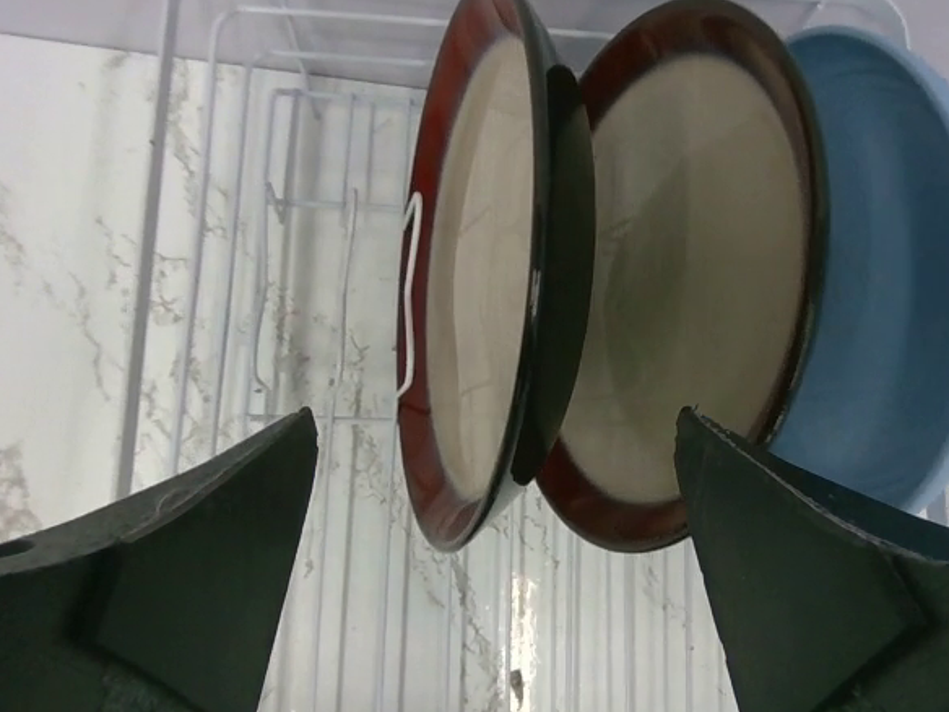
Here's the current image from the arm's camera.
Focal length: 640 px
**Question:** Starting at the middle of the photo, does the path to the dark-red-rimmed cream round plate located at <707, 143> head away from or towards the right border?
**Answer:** towards

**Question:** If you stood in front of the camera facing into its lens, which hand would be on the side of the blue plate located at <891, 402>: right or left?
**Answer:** left

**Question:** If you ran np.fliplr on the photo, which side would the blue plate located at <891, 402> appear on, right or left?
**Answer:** left

